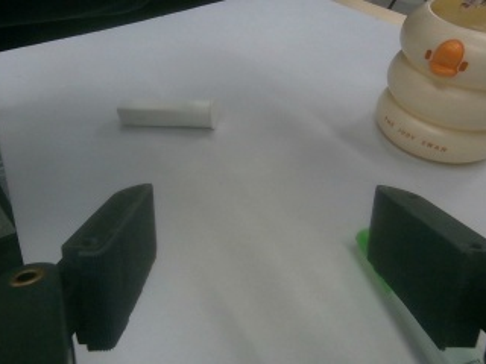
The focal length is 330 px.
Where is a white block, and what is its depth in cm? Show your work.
Location: (169, 114)
Edges: (117, 114), (216, 114)
Size in pixels = 216 − 117 = 99 px
Real size ≈ 9.2 cm
Distance = focal length × real size / size in pixels = 330 × 9.2 / 99 = 30.7 cm
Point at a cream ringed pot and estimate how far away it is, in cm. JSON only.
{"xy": [468, 84], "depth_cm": 21.2}
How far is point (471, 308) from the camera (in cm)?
6.9
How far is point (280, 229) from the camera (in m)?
0.224
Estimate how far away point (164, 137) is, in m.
0.296
